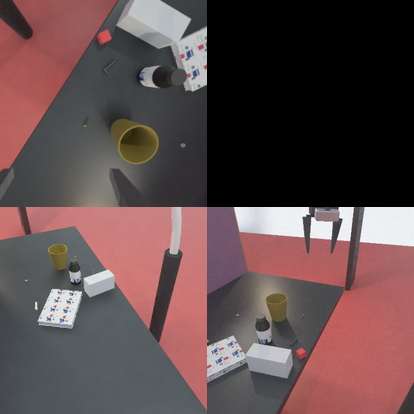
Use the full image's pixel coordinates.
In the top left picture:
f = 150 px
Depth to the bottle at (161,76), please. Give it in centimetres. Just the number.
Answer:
32.9
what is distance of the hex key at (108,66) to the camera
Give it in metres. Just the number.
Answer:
0.385
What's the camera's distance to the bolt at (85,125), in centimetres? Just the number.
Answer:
39.8
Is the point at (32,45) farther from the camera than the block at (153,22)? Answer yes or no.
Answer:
Yes
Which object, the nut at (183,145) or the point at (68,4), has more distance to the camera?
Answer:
point at (68,4)
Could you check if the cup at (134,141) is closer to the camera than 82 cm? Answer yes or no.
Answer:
Yes
